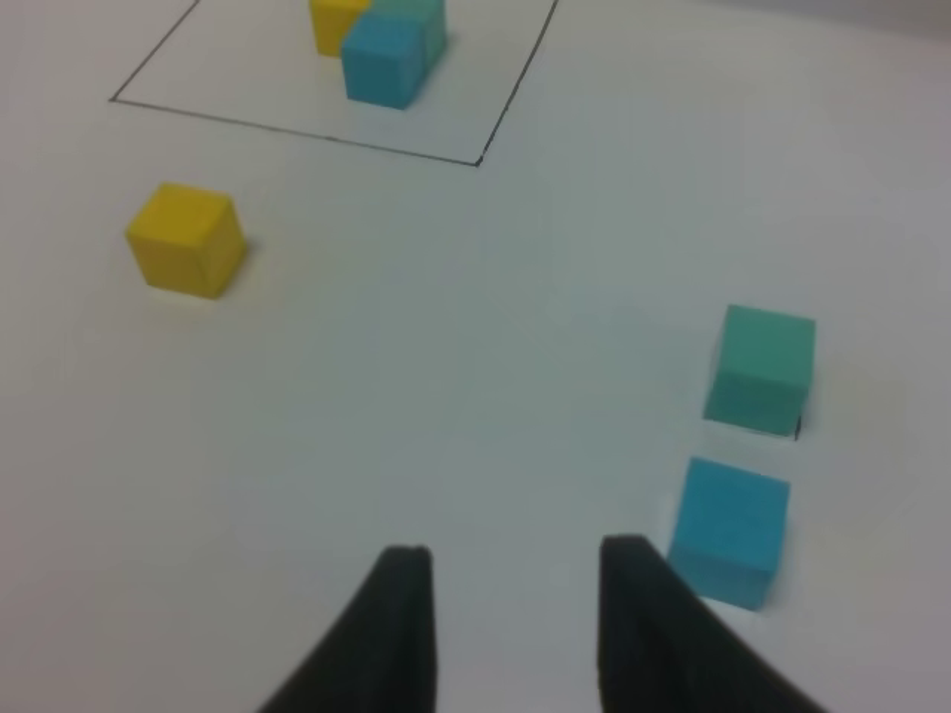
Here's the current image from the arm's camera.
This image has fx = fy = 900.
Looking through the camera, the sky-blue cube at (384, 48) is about 0.523 m away.
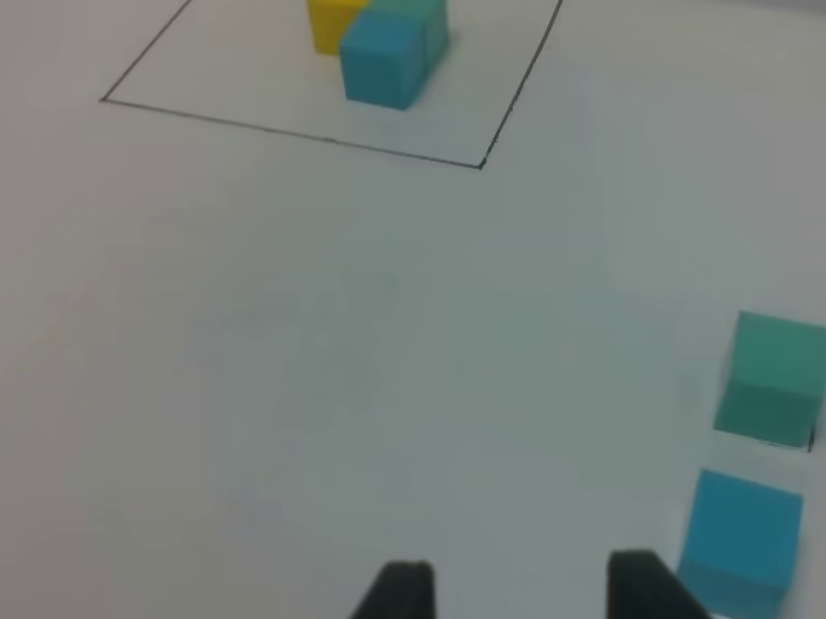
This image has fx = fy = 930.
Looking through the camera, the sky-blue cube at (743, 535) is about 0.340 m away.
